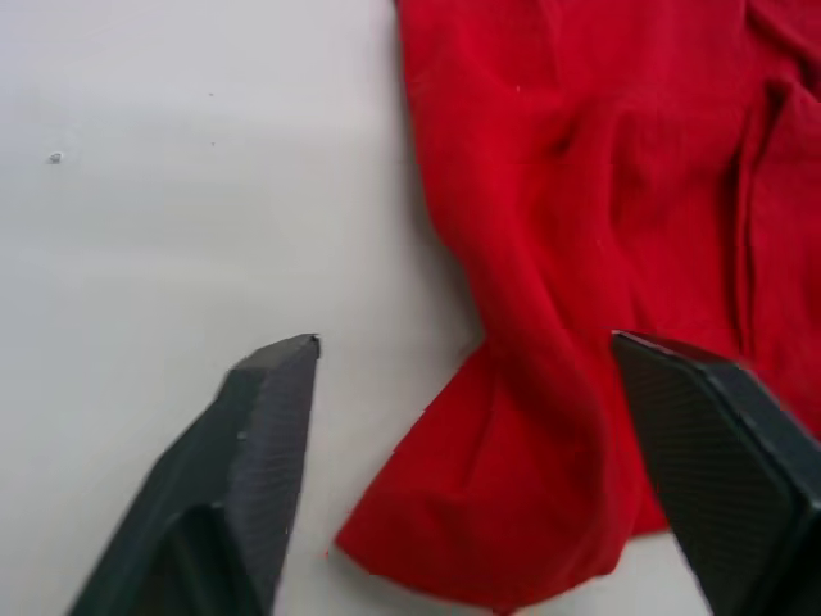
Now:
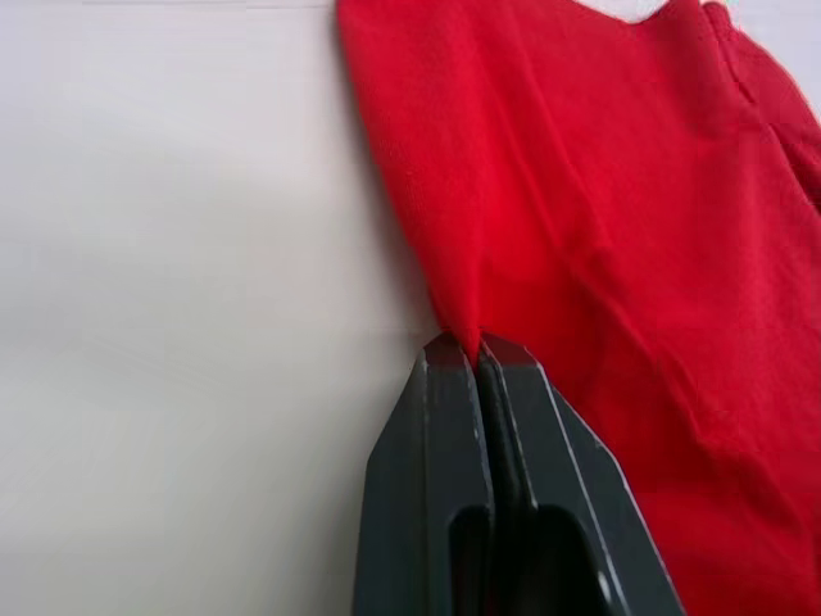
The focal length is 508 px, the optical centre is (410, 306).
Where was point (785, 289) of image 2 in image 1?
out of view
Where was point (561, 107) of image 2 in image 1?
out of view
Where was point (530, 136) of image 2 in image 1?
out of view
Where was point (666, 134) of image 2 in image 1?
out of view
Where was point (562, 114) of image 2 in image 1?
out of view
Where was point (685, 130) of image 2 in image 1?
out of view
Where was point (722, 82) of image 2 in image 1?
out of view
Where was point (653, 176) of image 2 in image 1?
out of view
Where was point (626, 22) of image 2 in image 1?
out of view
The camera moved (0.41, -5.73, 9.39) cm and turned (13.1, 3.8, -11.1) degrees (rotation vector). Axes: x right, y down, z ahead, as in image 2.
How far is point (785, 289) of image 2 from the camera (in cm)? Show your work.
Same point in image 1: out of view, so can't triangulate
Depth by eye ≈ 13.4 cm
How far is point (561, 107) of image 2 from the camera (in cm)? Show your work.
Same point in image 1: out of view, so can't triangulate
Depth by eye ≈ 14.1 cm
